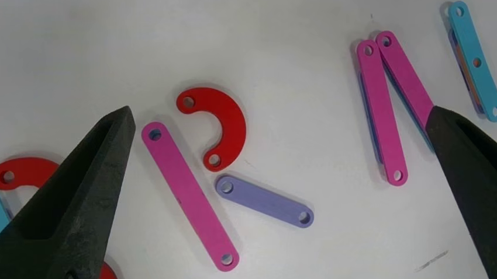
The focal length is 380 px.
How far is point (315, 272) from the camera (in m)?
0.32
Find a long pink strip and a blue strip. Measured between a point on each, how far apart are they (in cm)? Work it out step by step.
Long pink strip: at (370, 62), depth ≈ 32.3 cm
Blue strip: at (461, 23), depth ≈ 34.6 cm
Gap across the image ≈ 10.1 cm
Depth gap = 34.6 - 32.3 = 2.3 cm
Total distance = sqrt(gap across the image^2 + depth gap^2) = sqrt(10.1^2 + 2.3^2) = 10.4 cm
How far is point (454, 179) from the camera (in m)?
0.11
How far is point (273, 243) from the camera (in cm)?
31.5
